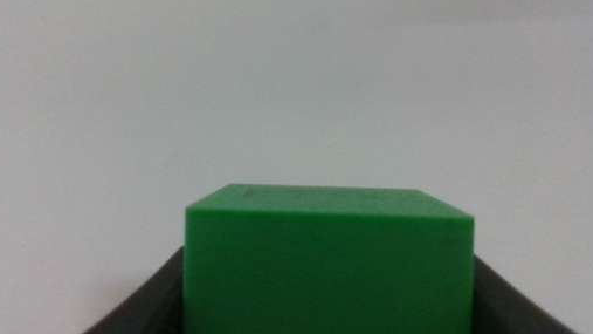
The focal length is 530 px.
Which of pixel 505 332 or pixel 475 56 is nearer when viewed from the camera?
pixel 505 332

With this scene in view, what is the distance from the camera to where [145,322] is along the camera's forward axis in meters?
0.084

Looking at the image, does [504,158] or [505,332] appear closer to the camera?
[505,332]

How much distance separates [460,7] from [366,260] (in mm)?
227

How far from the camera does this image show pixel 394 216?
0.094 metres

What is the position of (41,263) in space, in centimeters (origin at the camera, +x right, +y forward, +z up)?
(-12.7, 26.2, -4.8)

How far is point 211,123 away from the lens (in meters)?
0.271

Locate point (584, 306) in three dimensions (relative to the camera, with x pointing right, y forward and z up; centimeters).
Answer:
(14.4, 27.2, -7.0)

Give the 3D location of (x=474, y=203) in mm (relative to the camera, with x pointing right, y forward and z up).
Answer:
(91, 274, -18)

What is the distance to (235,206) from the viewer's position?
3.74 inches

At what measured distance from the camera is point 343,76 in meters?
0.276

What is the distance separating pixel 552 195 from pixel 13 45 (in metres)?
0.288

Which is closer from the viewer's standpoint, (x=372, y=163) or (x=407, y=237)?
(x=407, y=237)

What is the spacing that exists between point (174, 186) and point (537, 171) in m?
0.186

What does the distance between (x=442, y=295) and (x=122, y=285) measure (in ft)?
0.675

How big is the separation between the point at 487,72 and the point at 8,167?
251 millimetres

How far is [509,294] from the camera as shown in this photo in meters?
0.097

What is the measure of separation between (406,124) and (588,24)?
112 millimetres

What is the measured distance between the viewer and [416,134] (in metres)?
0.276

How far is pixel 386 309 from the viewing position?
0.092m

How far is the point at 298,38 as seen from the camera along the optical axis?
0.906 feet
